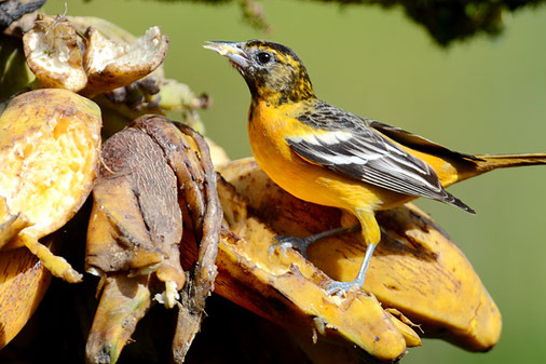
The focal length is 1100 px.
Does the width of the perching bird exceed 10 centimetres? nope
